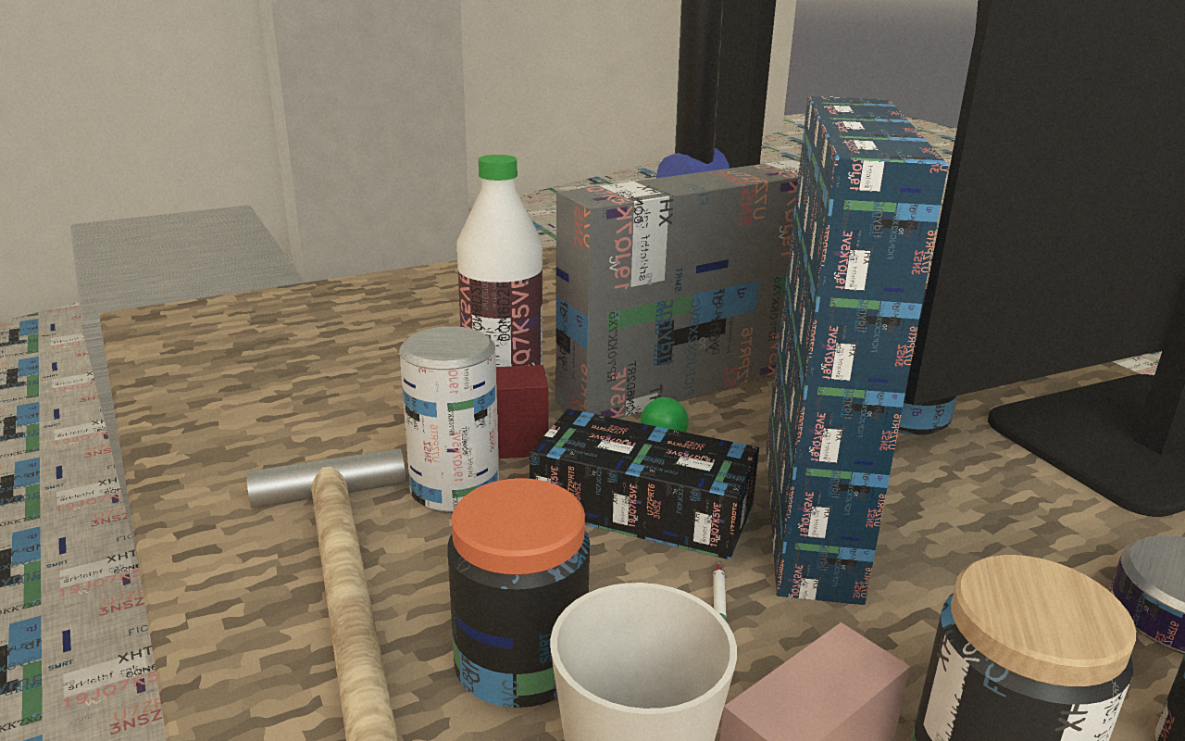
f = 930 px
What's the distance from my viewpoint to the jar at <1027, 656>? Report lengths in m. Digits only.
0.395
Tell me how far into the scene the box at <651, 480> sits, measured from the camera. Report lengths in m. Digits only.
0.625
Which is farther from the spot the photo was taken from, the ball at <666, 414> or the point at <1022, 390>?
point at <1022, 390>
Tell me which of the point at <466, 293> and the point at <895, 174> is more distant from the lens.
point at <466, 293>
need distance the jar at <1027, 656> to the box at <651, 480>
Report lengths in m. Digits only.
0.276
how far away is the point at <1131, 328> from the camera in this shot
Report lengths in m. Digits only.
0.707
Let me know the depth of the point at <738, 506>. Report lengths in m. Digits only.
0.616
